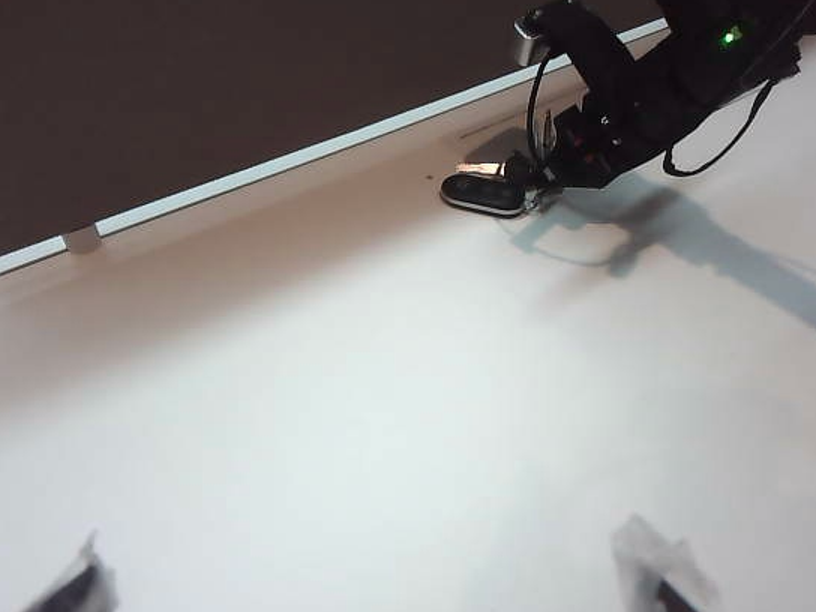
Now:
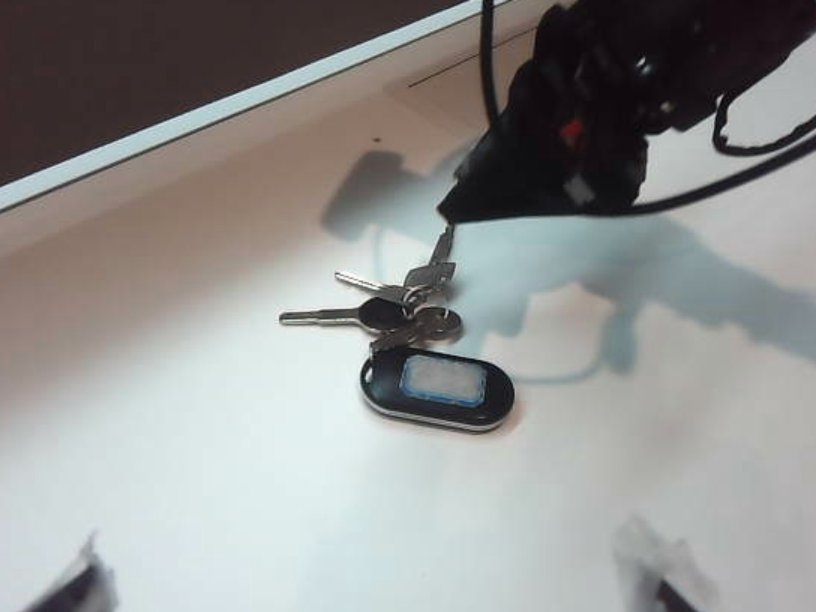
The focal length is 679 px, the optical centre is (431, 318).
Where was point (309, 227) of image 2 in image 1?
[372, 237]
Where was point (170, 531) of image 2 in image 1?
[261, 421]
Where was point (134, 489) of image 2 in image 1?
[240, 395]
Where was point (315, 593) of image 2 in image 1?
[351, 465]
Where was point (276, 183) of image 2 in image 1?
[352, 205]
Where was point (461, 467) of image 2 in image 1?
[459, 401]
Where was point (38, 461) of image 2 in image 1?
[181, 373]
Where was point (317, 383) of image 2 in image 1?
[366, 340]
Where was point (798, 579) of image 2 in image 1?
[692, 493]
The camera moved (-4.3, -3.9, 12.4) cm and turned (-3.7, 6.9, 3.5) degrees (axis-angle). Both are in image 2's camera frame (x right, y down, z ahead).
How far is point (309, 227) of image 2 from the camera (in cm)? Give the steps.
Match in image 1: (372, 237)
Lens distortion: small
Without the rotation = (372, 237) rotated by (3.7, -6.9, -3.5) degrees = (281, 197)
Disparity in y = 197 - 227 = -30 px
Pixels from centre = 197 - 318 = -121 px
Depth = (focal length * move down - pixels from centre * move ahead) / disparity = (679 * (-3.9) - (-121) * 12.4) / (-30) = (-2648.1 - (-1500.4)) / (-30) = -1147.7 / (-30) = 38.3 cm
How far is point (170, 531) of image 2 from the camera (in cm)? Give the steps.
Match in image 1: (261, 421)
Lens distortion: small
Without the rotation = (261, 421) rotated by (3.7, -6.9, -3.5) degrees = (178, 393)
Disparity in y = 393 - 531 = -138 px
Pixels from centre = 393 - 318 = 75 px
Depth = (focal length * move down - pixels from centre * move ahead) / disparity = (679 * (-3.9) - 75 * 12.4) / (-138) = (-2648.1 - 930) / (-138) = -3578.1 / (-138) = 25.9 cm
